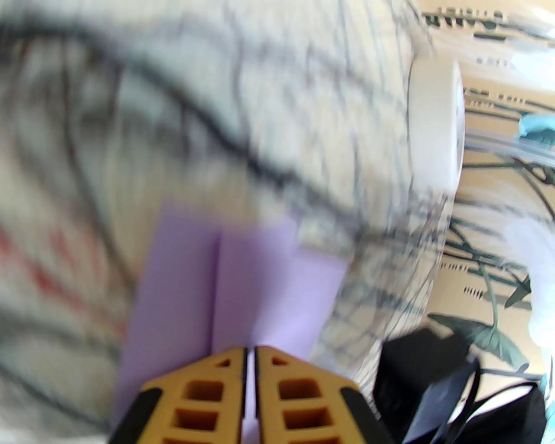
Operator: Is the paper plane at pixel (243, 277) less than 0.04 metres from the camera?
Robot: Nope.
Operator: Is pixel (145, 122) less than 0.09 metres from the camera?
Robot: Yep.
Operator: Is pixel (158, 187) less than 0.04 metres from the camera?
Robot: Nope.
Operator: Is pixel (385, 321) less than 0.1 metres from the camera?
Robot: Nope.
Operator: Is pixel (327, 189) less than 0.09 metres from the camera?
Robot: Nope.
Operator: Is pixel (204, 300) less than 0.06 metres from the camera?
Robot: Nope.
